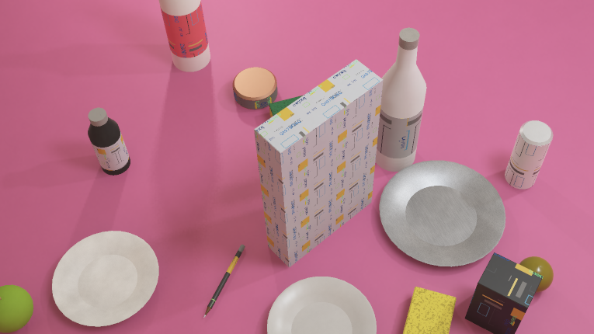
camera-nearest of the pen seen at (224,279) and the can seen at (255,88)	pen
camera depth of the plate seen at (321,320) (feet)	3.8
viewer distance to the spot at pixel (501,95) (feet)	4.7
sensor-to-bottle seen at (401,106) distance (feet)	3.9
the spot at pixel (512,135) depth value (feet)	4.5
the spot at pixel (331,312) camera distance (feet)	3.9
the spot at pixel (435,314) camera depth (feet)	3.7
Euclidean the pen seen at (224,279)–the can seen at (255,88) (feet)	1.3
